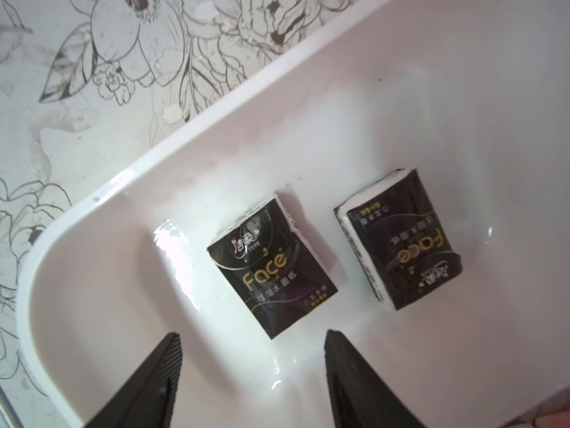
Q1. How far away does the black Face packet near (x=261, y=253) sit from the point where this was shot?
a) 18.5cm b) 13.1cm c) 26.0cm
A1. b

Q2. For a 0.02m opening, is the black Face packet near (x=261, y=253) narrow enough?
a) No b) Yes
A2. a

